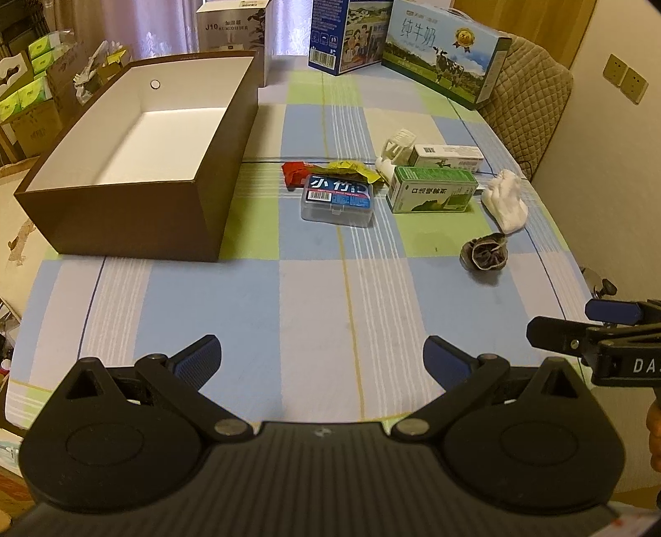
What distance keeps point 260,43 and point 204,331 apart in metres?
0.513

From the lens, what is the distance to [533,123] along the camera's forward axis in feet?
2.569

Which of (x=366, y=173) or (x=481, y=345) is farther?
(x=366, y=173)

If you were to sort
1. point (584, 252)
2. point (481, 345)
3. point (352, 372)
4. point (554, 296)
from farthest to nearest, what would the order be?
point (584, 252) → point (554, 296) → point (481, 345) → point (352, 372)

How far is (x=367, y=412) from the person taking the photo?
255 mm

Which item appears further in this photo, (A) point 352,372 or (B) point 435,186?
(B) point 435,186

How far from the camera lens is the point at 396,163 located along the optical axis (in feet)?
1.347

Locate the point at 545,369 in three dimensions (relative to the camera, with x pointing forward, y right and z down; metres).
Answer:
(0.075, 0.066, 0.031)

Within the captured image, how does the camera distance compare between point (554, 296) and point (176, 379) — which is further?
point (554, 296)

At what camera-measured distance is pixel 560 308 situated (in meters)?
0.338

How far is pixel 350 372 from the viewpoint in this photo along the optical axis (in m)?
0.274

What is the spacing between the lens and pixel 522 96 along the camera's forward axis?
71.3 cm

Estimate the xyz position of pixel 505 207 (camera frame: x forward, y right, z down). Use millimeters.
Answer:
(384, 248, -84)

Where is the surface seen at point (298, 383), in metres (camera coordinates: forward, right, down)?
(0.264, -0.029, 0.103)

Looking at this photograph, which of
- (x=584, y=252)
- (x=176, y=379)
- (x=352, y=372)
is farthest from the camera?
(x=584, y=252)

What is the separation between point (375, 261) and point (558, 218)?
3.029ft

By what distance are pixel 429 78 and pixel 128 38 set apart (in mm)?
1566

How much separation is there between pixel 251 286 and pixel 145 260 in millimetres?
132

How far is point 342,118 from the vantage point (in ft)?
1.656

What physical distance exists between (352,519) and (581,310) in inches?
18.59

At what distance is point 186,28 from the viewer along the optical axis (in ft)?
3.565

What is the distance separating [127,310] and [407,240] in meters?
0.331

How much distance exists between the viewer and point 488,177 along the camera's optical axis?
47.2cm
